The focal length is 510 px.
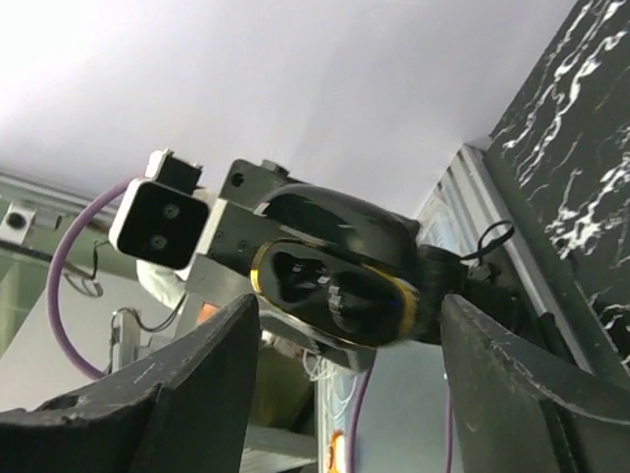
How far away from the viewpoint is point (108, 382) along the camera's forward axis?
85 mm

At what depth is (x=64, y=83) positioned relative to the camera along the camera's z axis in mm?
692

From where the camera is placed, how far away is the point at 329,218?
145 millimetres

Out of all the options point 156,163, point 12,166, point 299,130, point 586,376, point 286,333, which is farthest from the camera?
point 12,166

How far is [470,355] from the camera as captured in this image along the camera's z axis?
104 mm

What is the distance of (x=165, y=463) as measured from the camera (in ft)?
0.252

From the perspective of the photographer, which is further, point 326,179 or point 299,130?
point 326,179

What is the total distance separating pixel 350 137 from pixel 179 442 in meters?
0.674

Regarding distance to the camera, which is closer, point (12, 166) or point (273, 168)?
point (273, 168)

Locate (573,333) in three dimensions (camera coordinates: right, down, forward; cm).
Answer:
(22.7, 8.5, 43.0)

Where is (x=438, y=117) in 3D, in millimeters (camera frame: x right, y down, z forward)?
(174, -168, 705)

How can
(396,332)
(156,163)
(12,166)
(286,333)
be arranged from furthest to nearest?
(12,166) → (156,163) → (286,333) → (396,332)

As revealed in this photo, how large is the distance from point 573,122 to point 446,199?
24.8 cm

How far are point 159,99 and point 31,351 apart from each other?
1.987 metres

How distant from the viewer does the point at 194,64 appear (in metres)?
0.671

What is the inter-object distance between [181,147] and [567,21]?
0.532 m

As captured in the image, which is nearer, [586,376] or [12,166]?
[586,376]

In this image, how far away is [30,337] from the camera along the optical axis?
232.1 centimetres

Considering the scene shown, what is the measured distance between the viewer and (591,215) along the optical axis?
1.467ft

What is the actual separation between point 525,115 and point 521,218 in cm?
14.0

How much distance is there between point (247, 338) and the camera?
13.2 centimetres

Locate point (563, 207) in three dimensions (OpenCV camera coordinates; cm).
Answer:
(24.7, -2.9, 48.7)

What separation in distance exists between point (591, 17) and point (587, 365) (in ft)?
1.226
